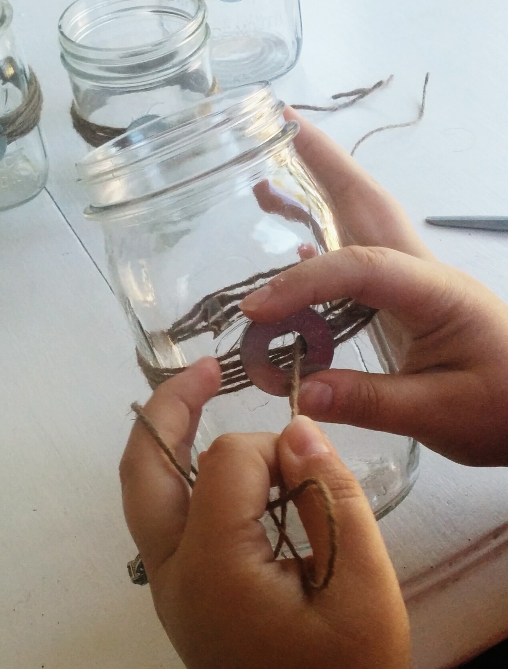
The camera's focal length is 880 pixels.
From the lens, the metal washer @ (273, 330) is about 31 centimetres away.
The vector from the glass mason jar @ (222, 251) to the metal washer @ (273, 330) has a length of 4 centimetres.
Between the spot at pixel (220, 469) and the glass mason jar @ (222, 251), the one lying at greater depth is the glass mason jar @ (222, 251).
